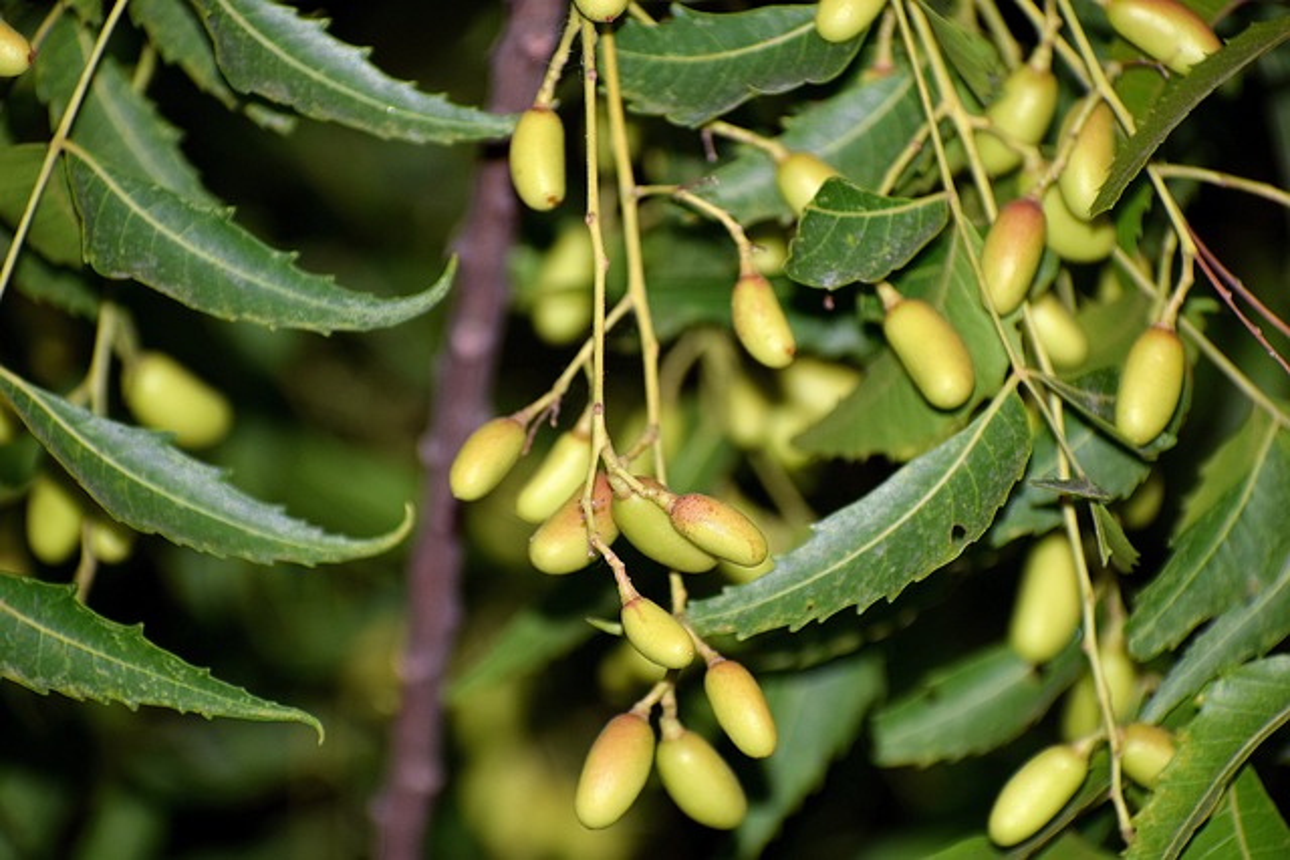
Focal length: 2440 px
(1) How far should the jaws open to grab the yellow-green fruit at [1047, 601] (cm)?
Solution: The yellow-green fruit at [1047, 601] is approximately 0.8 cm in width.
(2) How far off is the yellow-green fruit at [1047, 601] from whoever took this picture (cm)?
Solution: The z-distance from the camera to the yellow-green fruit at [1047, 601] is 32.2 cm.
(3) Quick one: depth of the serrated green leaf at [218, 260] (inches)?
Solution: From the viewpoint of this photo, the serrated green leaf at [218, 260] is 11.2 in away.
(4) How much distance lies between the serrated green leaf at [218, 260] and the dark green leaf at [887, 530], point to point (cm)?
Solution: The estimated distance from the dark green leaf at [887, 530] to the serrated green leaf at [218, 260] is 8.4 cm.
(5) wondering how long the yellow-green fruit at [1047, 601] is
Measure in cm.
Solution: Based on the photo, the length of the yellow-green fruit at [1047, 601] is estimated at 1.8 cm.
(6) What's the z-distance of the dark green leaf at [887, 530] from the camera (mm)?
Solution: The estimated depth of the dark green leaf at [887, 530] from the camera is 280 mm.
